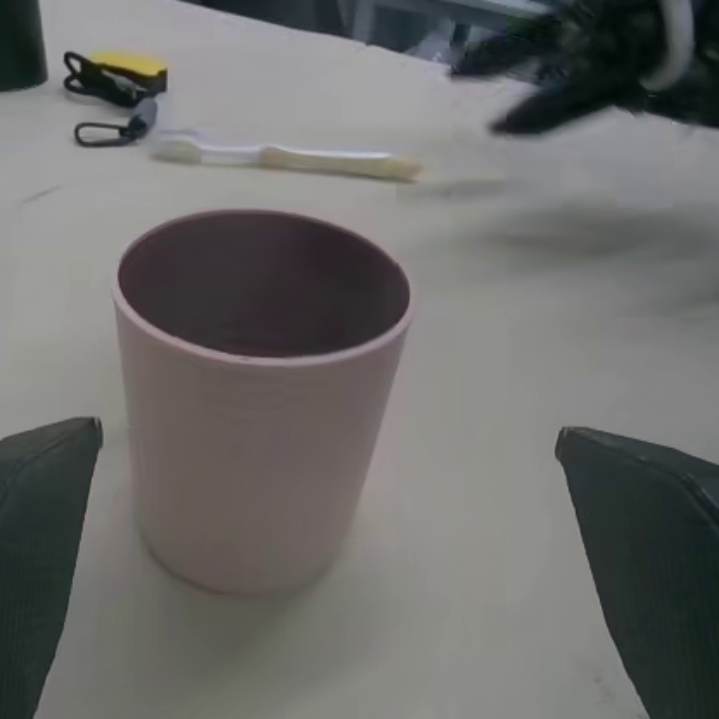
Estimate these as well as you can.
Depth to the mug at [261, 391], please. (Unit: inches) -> Somewhere near 6.2 in.
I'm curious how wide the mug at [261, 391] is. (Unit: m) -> roughly 0.070 m
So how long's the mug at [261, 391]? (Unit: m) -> I'd put the mug at [261, 391] at 0.115 m.
